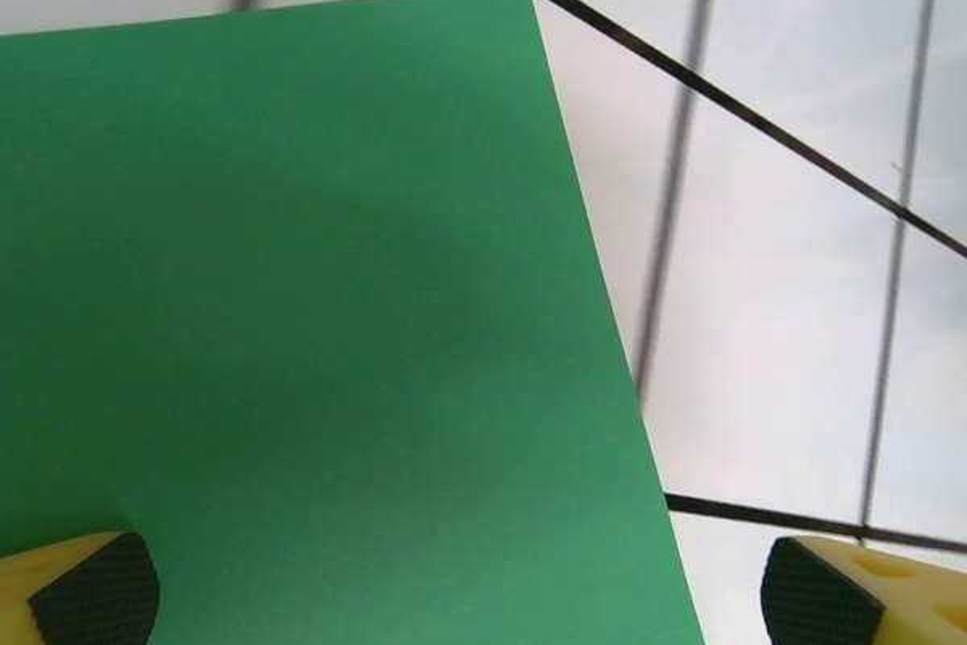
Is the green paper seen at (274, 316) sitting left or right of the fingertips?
Left
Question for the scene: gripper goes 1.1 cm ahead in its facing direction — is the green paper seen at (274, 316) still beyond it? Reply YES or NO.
YES
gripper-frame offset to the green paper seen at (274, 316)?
Left by 3.0 cm / up by 2.9 cm / forward by 2.5 cm
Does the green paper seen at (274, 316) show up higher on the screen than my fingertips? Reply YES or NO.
YES
